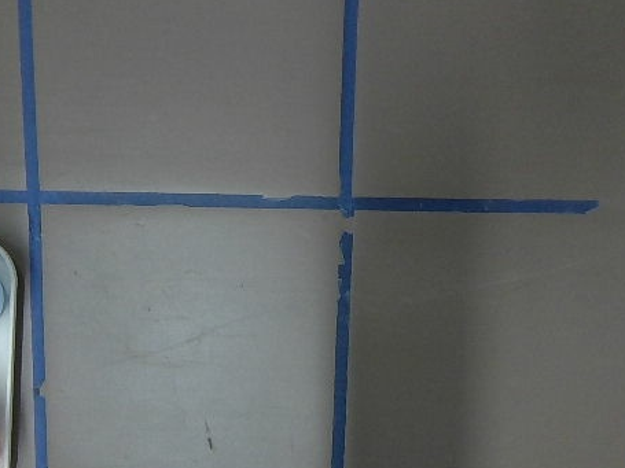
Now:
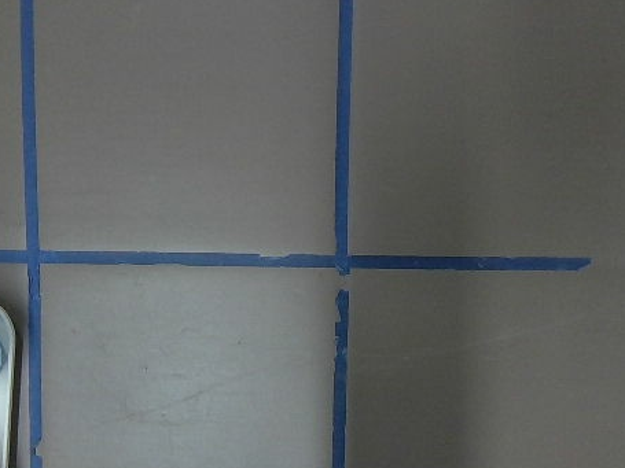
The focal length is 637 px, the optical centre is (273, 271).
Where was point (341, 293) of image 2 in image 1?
[345, 235]
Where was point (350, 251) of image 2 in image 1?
[355, 193]
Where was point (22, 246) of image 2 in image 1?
[22, 186]
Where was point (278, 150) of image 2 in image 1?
[282, 88]
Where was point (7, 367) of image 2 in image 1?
[9, 308]
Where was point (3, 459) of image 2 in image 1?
[7, 399]
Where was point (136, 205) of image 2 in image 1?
[137, 144]
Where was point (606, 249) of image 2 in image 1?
[614, 191]
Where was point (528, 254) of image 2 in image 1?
[535, 197]
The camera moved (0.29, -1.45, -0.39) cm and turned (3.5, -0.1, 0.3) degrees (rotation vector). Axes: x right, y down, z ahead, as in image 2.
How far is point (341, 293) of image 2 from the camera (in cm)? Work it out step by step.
Same point in image 1: (345, 235)
Lens distortion: small
Corrected for the turn = (345, 235) rotated by (-3.5, 0.1, -0.3) degrees = (346, 274)
Disparity in y = 274 - 293 = -19 px
Pixels from centre = 274 - 271 = 3 px
Depth = (focal length * move down - pixels from centre * move ahead) / disparity = (637 * (-1.45) - 3 * (-0.39)) / (-19) = (-923.65 - (-1.17)) / (-19) = -922.48 / (-19) = 48.6 cm
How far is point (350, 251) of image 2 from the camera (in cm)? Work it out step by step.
Same point in image 1: (355, 193)
Lens distortion: small
Corrected for the turn = (355, 193) rotated by (-3.5, 0.1, -0.3) degrees = (355, 232)
Disparity in y = 232 - 251 = -19 px
Pixels from centre = 232 - 271 = -39 px
Depth = (focal length * move down - pixels from centre * move ahead) / disparity = (637 * (-1.45) - (-39) * (-0.39)) / (-19) = (-923.65 - 15.21) / (-19) = -938.86 / (-19) = 49.4 cm
